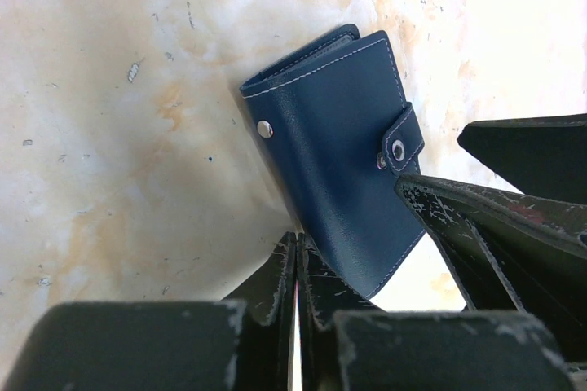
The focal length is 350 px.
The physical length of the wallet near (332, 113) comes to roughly 111 mm.
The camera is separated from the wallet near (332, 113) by 138 mm.
